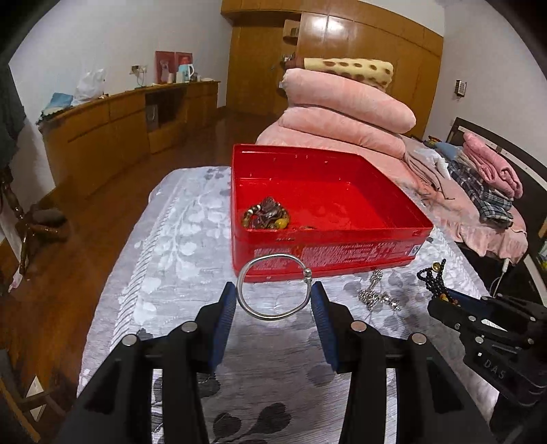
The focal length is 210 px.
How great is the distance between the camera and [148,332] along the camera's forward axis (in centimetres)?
14.7

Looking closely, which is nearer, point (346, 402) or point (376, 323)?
point (346, 402)

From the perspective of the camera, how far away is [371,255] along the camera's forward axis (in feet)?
0.71

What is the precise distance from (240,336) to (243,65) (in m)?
4.13

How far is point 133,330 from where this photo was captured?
0.14 metres

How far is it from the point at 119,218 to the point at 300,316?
1.21m

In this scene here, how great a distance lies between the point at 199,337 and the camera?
0.07 metres

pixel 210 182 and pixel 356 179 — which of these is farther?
pixel 356 179

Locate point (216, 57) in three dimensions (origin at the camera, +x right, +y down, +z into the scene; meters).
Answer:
(-0.941, -2.893, 2.482)

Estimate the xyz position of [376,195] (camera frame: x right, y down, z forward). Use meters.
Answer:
(0.184, -0.066, 0.340)

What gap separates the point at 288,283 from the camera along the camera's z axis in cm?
21.3

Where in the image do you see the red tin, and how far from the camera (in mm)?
[328,253], 197 mm

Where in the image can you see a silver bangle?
(274, 287)

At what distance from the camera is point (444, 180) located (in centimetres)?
74.4

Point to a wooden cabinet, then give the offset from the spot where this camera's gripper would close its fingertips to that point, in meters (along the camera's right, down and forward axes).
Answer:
[113,133], offset (-1.120, -0.726, 0.894)

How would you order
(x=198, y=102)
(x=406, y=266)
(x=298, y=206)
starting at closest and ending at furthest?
(x=406, y=266) → (x=298, y=206) → (x=198, y=102)

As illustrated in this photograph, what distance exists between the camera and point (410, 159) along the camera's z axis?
826 millimetres

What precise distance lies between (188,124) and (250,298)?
229.7cm

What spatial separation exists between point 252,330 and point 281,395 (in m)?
0.06

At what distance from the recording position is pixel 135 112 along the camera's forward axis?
1150mm
